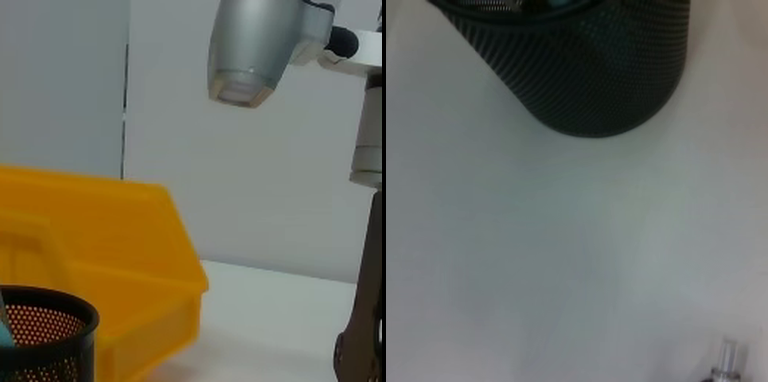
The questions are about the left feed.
The z-distance from the camera to the spot at (241, 322) is 70.8 centimeters.
Judging by eye, the spot at (334, 78) is 84.0 centimeters from the camera.
Going straight from the spot at (160, 252) to the spot at (81, 91) covers 29.9 centimeters.
The spot at (68, 56) has a depth from the camera of 80.5 centimeters.
